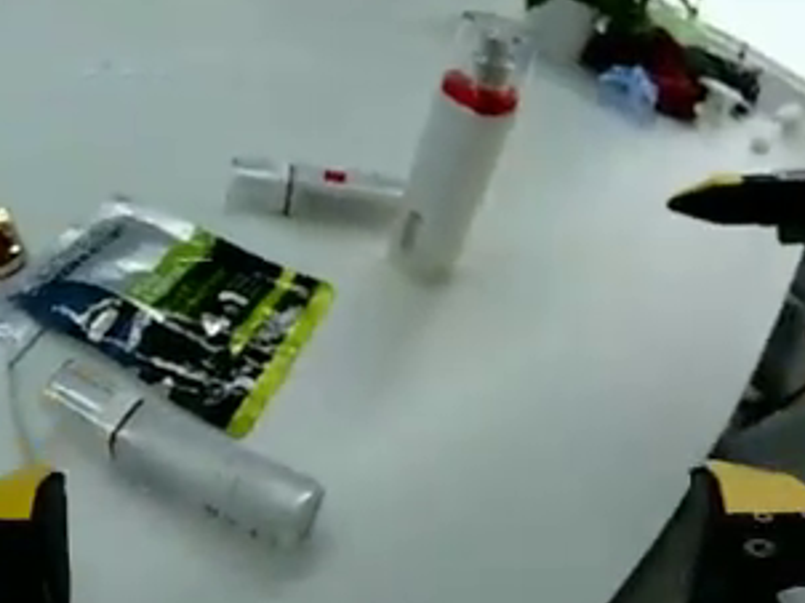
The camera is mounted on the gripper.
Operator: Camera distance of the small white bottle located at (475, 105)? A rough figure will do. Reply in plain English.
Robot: The distance between the lens and the small white bottle located at (475, 105) is 29 cm.
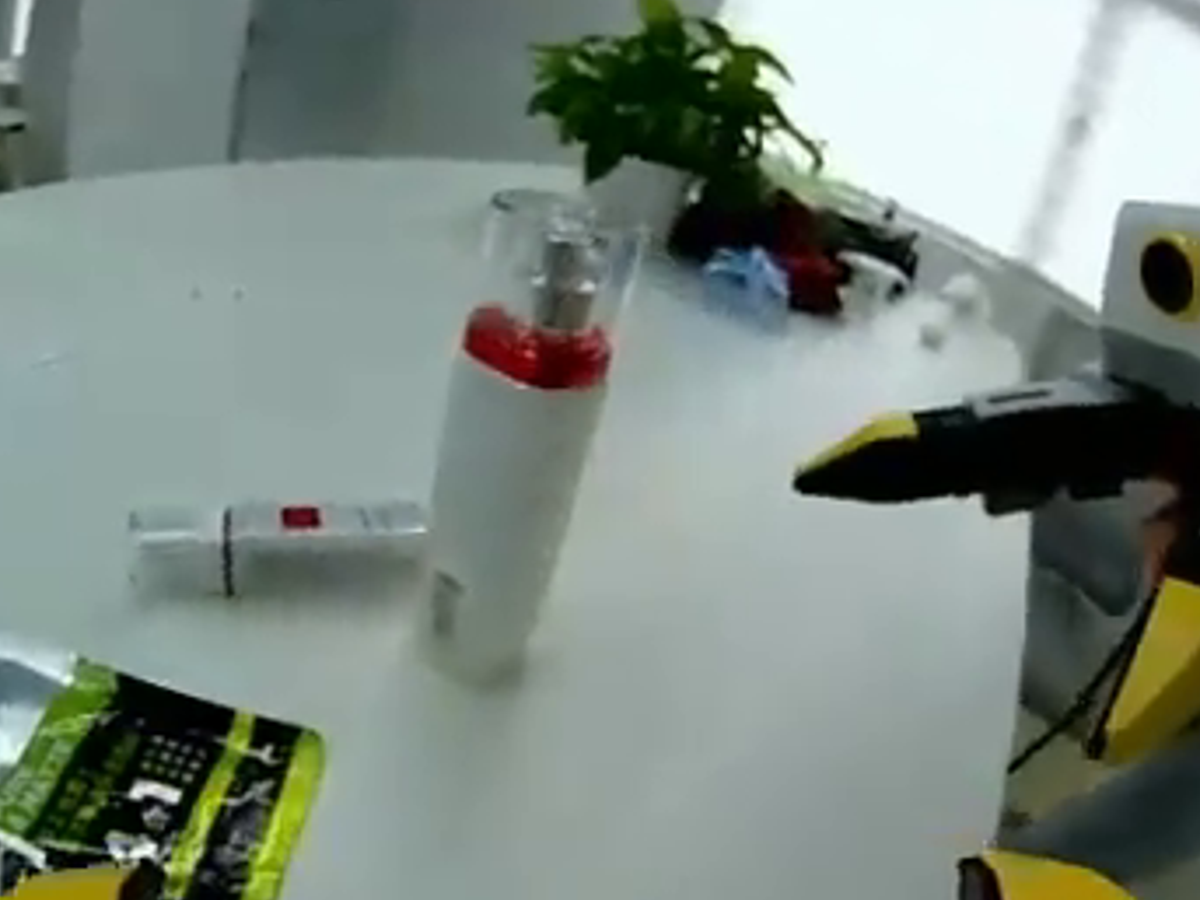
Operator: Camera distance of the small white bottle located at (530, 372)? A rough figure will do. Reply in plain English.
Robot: The distance between the lens and the small white bottle located at (530, 372) is 20 cm.
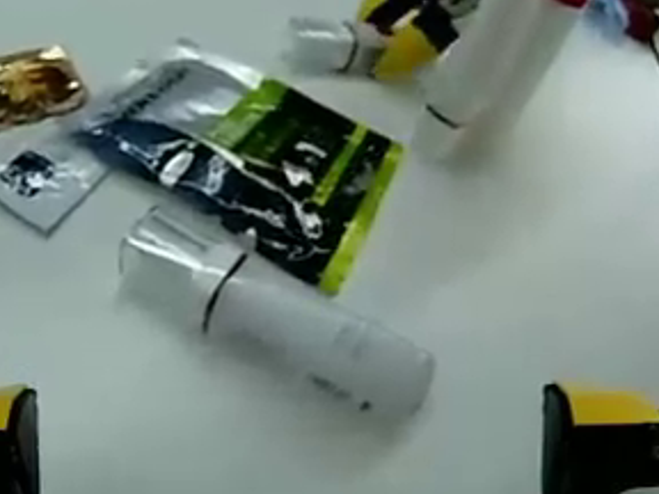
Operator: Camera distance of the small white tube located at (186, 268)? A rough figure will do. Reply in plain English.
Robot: The distance between the lens and the small white tube located at (186, 268) is 17 cm.
